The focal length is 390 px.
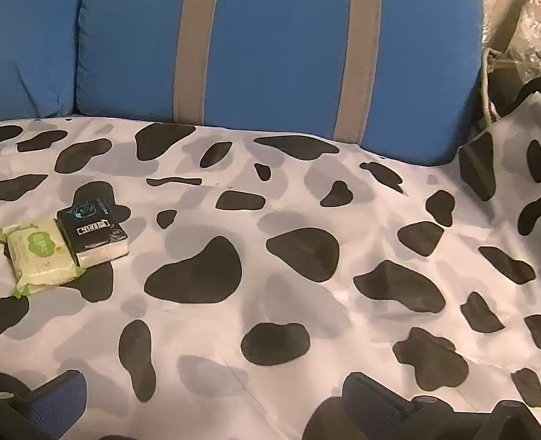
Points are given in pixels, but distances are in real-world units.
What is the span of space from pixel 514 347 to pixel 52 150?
56.1 centimetres

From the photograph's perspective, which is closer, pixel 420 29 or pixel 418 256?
pixel 418 256

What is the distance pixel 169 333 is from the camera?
0.891 feet

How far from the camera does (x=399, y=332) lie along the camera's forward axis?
0.957ft

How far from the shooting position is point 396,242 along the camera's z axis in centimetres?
38.1

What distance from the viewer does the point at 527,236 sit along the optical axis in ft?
1.33

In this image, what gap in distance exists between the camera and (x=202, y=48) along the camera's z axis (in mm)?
487

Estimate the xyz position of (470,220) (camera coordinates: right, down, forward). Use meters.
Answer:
(0.254, -0.008, 0.454)

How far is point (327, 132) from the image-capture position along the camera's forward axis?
0.53 meters

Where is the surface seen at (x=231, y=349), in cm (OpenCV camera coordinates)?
(-2.7, 9.2, 26.8)

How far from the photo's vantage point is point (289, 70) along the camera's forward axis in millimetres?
496

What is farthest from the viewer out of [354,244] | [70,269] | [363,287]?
[354,244]

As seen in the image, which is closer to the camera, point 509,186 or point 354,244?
point 354,244

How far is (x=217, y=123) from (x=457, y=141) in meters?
0.35

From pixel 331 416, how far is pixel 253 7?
0.47 metres

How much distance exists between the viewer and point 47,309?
269 mm

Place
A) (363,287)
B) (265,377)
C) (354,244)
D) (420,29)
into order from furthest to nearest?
(420,29), (354,244), (363,287), (265,377)

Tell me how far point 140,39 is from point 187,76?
88 mm

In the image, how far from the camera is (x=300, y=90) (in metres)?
0.51

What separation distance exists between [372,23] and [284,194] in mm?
273

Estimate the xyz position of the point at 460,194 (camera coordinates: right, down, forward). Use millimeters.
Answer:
(260, -43, 494)

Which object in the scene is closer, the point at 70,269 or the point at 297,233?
the point at 70,269

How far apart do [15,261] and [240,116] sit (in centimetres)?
34.8
